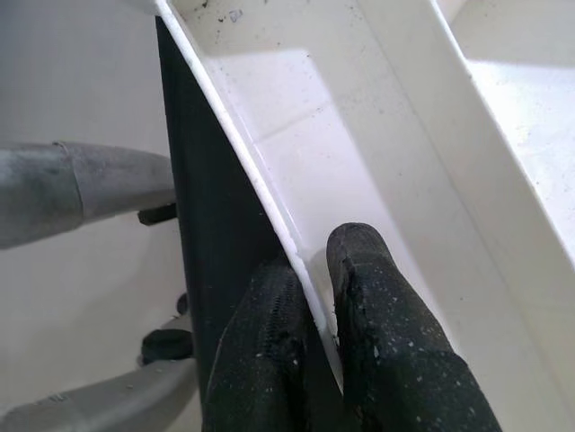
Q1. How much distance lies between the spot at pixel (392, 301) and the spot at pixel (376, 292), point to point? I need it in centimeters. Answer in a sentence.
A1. A string stretched from the spot at pixel (392, 301) to the spot at pixel (376, 292) would measure 0.3 centimetres.

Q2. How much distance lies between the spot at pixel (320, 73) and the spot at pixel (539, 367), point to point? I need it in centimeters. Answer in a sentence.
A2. A string stretched from the spot at pixel (320, 73) to the spot at pixel (539, 367) would measure 13.5 centimetres.

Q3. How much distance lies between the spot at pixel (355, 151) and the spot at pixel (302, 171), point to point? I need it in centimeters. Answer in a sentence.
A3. A string stretched from the spot at pixel (355, 151) to the spot at pixel (302, 171) would measure 2.2 centimetres.

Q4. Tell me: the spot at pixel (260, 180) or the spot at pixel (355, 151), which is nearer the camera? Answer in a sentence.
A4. Weighing the spot at pixel (260, 180) against the spot at pixel (355, 151) for camera distance, the nearer is the spot at pixel (260, 180).

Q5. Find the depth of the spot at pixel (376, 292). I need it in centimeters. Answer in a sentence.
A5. The depth at the spot at pixel (376, 292) is 6.5 centimetres.

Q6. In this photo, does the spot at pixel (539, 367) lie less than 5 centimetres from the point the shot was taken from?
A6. no

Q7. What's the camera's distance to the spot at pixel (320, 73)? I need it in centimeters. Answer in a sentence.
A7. From where the picture was taken, the spot at pixel (320, 73) is about 14.5 centimetres away.

